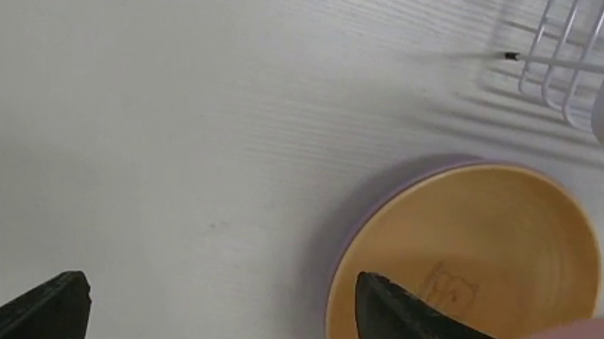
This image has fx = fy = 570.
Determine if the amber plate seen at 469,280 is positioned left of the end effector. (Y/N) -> N
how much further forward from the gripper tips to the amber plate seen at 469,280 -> 5.5 in
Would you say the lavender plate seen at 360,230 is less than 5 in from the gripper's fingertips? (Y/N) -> N
